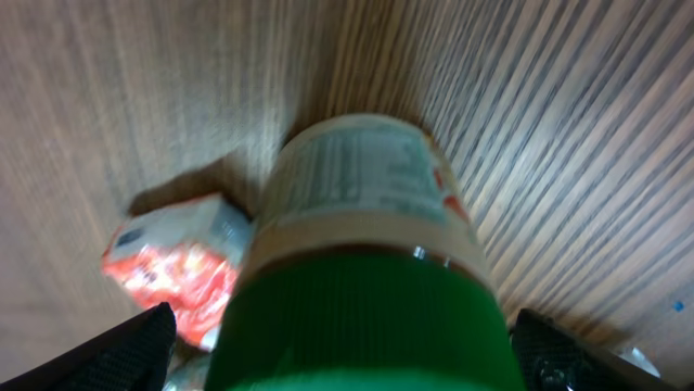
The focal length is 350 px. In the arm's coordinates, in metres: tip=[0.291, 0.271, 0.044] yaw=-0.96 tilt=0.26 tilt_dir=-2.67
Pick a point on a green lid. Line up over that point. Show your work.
Green lid: at (363, 315)
Where the gripper would land: (349, 194)
Error right in the image ≈ 0.004 m
Error up in the image ≈ 0.037 m (measured in the arm's xy plane; from this camera angle, the point appears below the landing spot)
Image right, in the arm's axes = (cos(yaw), sin(yaw)) = (cos(-0.96), sin(-0.96)) = (0.574, -0.819)
Image up, in the arm's axes = (-sin(yaw), cos(yaw)) = (0.819, 0.574)
Move = error right · image right + error up · image up = 0.004 · (0.574, -0.819) + 0.037 · (0.819, 0.574) = (0.033, 0.018) m
Goal = tip + move = (0.291, 0.271) + (0.033, 0.018) = (0.324, 0.289) m
Length of the move = √(0.033² + 0.018²) = 0.038 m
Lined up before moving (within 0.02 m)? 0.038 ≥ 0.02, so no
